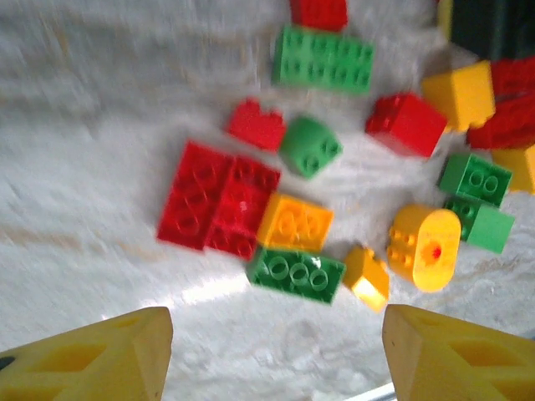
> What is the lateral distance, with direction, from the gripper tips to the green studded plastic brick at (305,275)? Report lengths in cm. Answer in a sentence.
Measured sideways from the fingers, the position of the green studded plastic brick at (305,275) is 2.1 cm right.
> how far forward along the approach axis is the green studded plastic brick at (305,275) relative to the finger tips
Report lengths in cm. Answer in a sentence.
Projected onto the approach axis, the distance from the fingertips to the green studded plastic brick at (305,275) comes to 11.7 cm.
> Looking at the image, does the yellow-orange brick at (294,225) sit to the right of the end effector? Return a boolean.
True
> If the end effector travels 15 cm straight along where it's pointed, does it stop short of the yellow-orange brick at (294,225)? Return a boolean.
False
